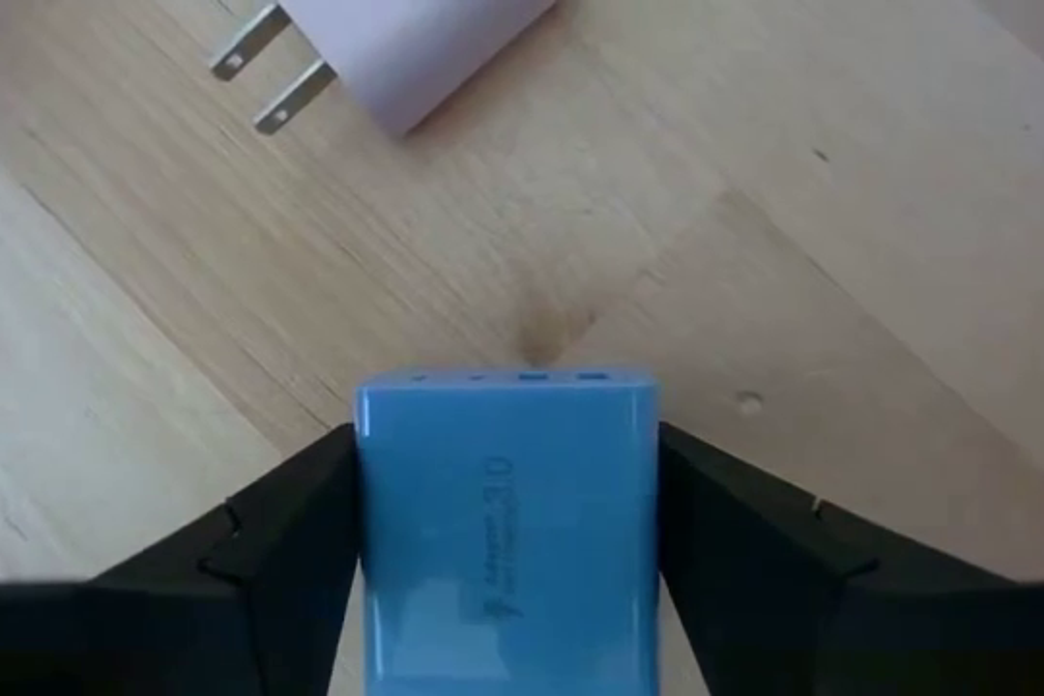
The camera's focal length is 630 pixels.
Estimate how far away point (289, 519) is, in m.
0.07
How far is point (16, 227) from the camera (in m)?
0.12
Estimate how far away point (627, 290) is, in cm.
10.9
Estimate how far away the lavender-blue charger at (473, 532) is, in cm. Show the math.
Real span ~ 4.1 cm
Endpoints: (366, 532), (656, 532)
Span in the image = 656 - 366 = 290 px
Depth = focal length * real span / span in the image = 630 * 4.1 / 290 = 8.9 cm
